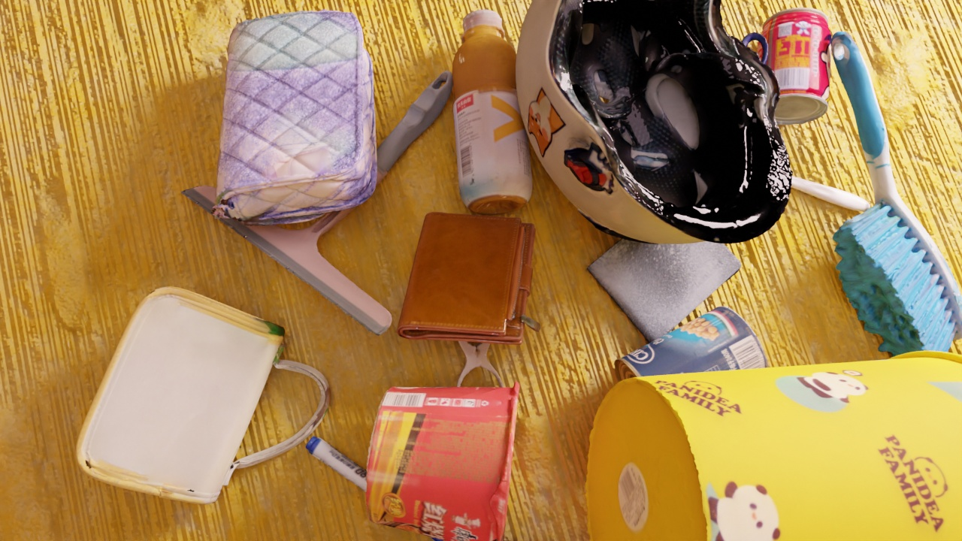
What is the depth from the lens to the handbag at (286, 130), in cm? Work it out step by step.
Opposite edges: (296, 12), (296, 223)
Actual size across the line of sight ≈ 18.7 cm
Apparent size = 223 − 12 = 211 px
Focal length ≈ 690 px
Distance from the camera = focal length × actual size / apparent size = 690 × 18.7 / 211 = 61.2 cm
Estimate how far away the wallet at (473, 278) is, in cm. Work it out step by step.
Opposite edges: (408, 280), (532, 280)
Actual size across the line of sight ≈ 10.8 cm
Apparent size = 532 − 408 = 124 px
Distance from the camera = focal length × actual size / apparent size = 690 × 10.8 / 124 = 60.1 cm
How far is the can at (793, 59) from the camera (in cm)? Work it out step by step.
Opposite edges: (791, 8), (809, 121)
Actual size across the line of sight ≈ 11.1 cm
Apparent size = √((809 − 791)² + (121 − 8)²) = 114 px
Distance from the camera = focal length × actual size / apparent size = 690 × 11.1 / 114 = 67.2 cm
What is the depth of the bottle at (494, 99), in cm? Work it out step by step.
Opposite edges: (481, 9), (498, 213)
Actual size across the line of sight ≈ 19.2 cm
Apparent size = √((498 − 481)² + (213 − 9)²) = 205 px
Distance from the camera = focal length × actual size / apparent size = 690 × 19.2 / 205 = 64.6 cm
